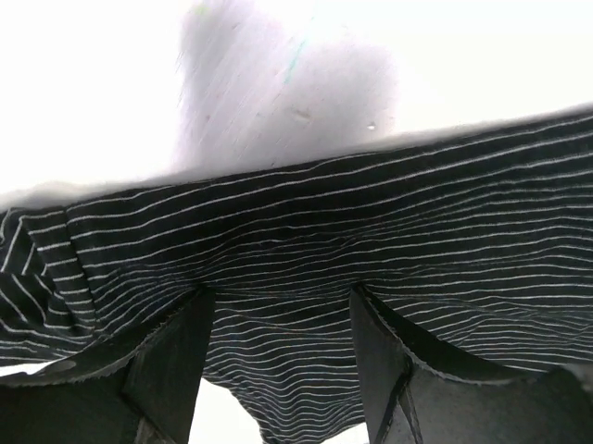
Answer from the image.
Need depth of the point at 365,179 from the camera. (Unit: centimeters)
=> 10.7 cm.
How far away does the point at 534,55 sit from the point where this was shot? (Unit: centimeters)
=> 8.6 cm.
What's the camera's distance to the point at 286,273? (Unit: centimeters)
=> 13.0 cm.
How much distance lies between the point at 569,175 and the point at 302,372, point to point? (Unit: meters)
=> 0.128 m.
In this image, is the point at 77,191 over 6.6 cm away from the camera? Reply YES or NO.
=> YES.
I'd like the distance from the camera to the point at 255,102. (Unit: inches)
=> 3.7 in.
